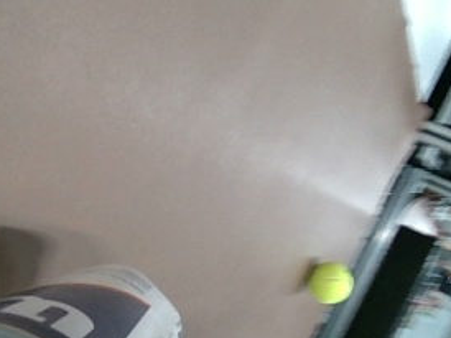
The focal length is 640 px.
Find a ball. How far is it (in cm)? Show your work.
Location: (331, 282)
Edge pixels: (308, 283), (353, 283)
Span in pixels = 353 - 308 = 45 px
Actual span: about 7.1 cm
Depth = focal length * actual span / span in pixels = 640 * 7.1 / 45 = 101.0 cm
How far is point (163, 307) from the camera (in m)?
0.236
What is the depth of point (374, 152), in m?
1.053
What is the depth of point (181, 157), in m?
0.430
